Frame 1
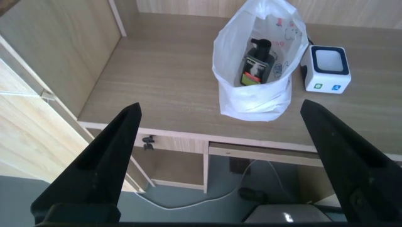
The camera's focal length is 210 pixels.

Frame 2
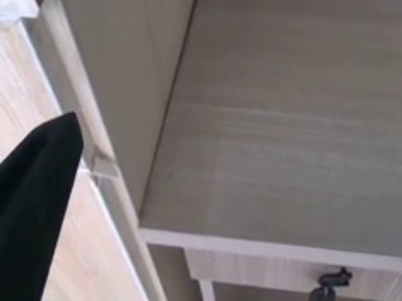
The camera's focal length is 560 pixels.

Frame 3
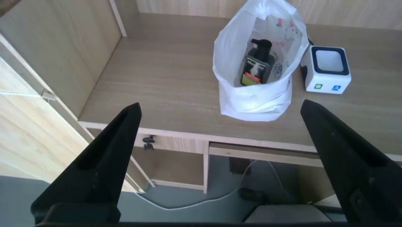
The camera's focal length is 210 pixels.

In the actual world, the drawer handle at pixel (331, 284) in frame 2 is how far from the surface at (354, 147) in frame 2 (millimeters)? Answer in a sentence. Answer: It's about 122 millimetres.
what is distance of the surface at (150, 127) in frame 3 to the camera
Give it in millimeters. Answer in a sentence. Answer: That's 485 millimetres.
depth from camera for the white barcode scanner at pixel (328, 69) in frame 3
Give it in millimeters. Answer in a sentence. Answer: I'd say 514 millimetres.
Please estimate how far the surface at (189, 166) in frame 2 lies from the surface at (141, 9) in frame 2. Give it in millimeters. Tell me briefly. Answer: About 144 millimetres apart.
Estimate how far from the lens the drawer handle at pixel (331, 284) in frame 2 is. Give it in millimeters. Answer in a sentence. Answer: It's roughly 490 millimetres from the lens.
